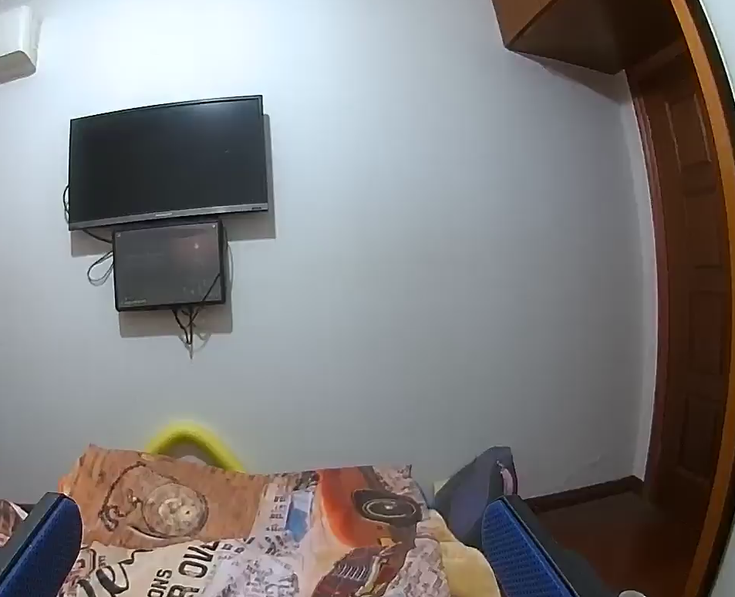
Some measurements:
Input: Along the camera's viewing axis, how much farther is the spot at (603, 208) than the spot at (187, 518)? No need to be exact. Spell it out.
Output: one hundred twenty centimetres
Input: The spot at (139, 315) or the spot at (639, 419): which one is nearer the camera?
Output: the spot at (139, 315)
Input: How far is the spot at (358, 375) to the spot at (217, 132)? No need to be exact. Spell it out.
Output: one hundred centimetres
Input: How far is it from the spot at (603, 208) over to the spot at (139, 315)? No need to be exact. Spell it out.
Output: one hundred ninety-eight centimetres
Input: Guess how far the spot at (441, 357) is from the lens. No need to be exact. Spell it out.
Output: one hundred seventy-eight centimetres
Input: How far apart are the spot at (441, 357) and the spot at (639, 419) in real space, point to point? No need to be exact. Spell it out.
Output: one hundred fifteen centimetres
